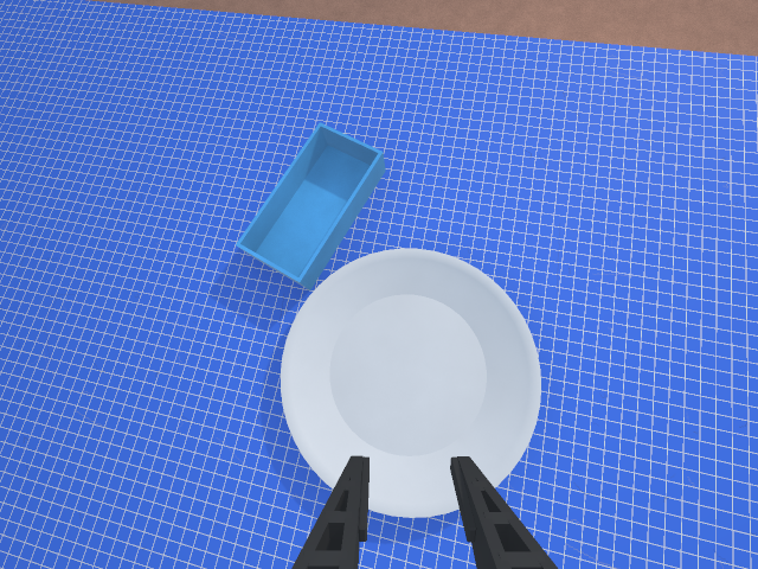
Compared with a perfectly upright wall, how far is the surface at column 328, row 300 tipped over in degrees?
65°

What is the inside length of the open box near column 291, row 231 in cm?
10.8 cm

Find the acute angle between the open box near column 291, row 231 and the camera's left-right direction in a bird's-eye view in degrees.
60°

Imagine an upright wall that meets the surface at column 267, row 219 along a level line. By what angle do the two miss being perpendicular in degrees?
90°

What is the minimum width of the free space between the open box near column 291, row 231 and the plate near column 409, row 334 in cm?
0.8 cm

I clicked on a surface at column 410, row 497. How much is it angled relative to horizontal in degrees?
26°

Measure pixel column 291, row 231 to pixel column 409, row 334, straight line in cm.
12.1 cm

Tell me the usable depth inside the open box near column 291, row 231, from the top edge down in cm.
2.3 cm

